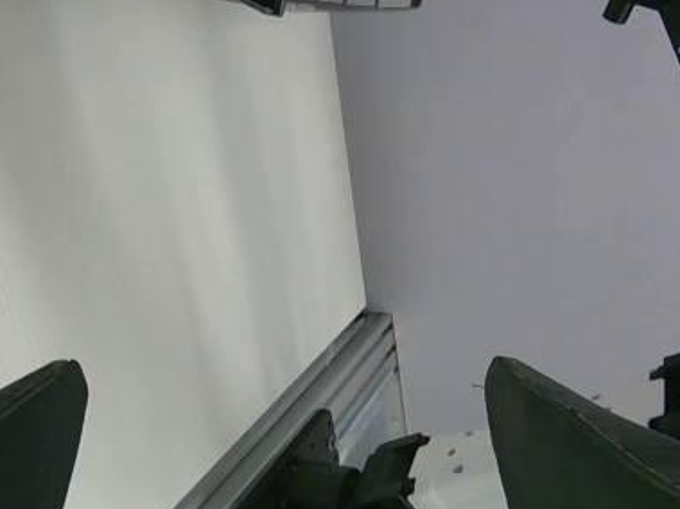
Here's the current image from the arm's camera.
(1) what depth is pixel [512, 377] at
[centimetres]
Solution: 13.5 centimetres
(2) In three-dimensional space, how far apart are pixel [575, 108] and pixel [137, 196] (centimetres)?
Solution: 46.8 centimetres
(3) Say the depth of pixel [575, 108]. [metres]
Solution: 0.723 metres
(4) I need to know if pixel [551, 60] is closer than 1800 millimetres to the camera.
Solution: Yep
